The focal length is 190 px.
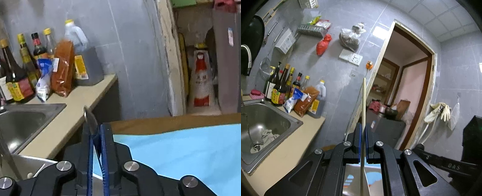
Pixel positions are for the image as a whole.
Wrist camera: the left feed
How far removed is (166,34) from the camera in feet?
2.075

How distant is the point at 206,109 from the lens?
1584 millimetres

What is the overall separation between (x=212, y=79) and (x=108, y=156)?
1693 mm

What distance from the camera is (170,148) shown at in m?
0.299

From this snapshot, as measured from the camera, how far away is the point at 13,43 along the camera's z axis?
815 millimetres

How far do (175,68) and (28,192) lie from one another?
0.684 metres

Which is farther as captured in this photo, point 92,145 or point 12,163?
point 12,163

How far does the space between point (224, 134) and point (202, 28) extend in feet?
5.433

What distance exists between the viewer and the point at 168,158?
0.284 metres

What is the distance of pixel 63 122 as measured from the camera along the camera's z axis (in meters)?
0.494

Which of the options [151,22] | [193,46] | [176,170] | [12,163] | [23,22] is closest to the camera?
[12,163]

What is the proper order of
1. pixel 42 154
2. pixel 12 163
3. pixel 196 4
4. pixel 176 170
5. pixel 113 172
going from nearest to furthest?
1. pixel 113 172
2. pixel 12 163
3. pixel 176 170
4. pixel 42 154
5. pixel 196 4

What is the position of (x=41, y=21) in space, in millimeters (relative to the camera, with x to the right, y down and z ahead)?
(-338, -328, 726)

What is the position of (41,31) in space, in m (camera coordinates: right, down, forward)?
(-0.343, -0.288, 0.749)

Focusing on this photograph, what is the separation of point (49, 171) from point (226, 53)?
51.21 inches

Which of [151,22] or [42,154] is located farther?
[151,22]

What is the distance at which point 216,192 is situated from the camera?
8.58 inches

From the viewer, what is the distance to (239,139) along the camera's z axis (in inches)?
10.53

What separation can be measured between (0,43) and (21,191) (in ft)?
2.328

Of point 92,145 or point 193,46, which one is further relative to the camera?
point 193,46

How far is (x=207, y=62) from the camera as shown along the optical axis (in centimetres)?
152.5

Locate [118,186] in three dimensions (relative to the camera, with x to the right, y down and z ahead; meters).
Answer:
(0.000, 0.038, 0.076)

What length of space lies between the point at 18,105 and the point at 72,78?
0.250 meters
